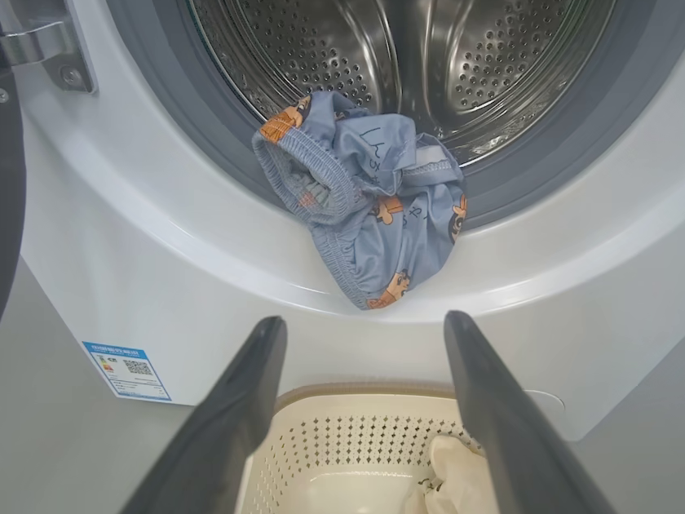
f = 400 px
Tell me how far into the scene the steel drum at column 426, row 42 sits, measured from the camera. A rough figure will do. Tell me briefly. Don't guess: give absent if it isn't shown.
Estimated at 47 centimetres.

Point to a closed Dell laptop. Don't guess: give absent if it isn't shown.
absent

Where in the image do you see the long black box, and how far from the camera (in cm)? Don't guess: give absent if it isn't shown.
absent

Find the depth of the spot at pixel column 346, row 325. A rough figure will do. Tell me briefly.
Roughly 36 centimetres from the viewpoint.

How far into the scene is the spot at pixel column 588, row 259, counting from the camera? A rough figure will do. Tell me briefly.
Somewhere near 30 centimetres.

